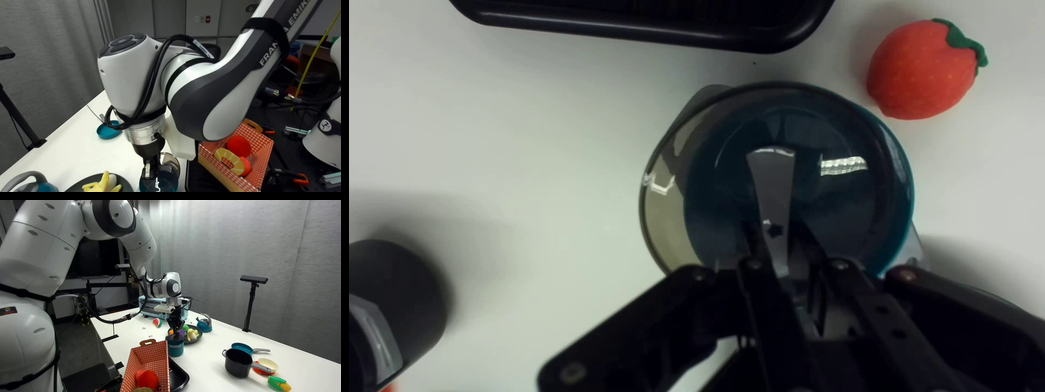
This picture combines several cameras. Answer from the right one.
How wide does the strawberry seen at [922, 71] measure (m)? My estimate is 0.052 metres.
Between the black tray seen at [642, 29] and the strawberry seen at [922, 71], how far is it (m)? It comes to 0.161 metres.
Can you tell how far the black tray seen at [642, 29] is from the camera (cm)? Around 24.7 centimetres.
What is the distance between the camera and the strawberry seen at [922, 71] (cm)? Somewhere near 20.6 centimetres.
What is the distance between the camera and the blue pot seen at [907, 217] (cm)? That's 18.0 centimetres.
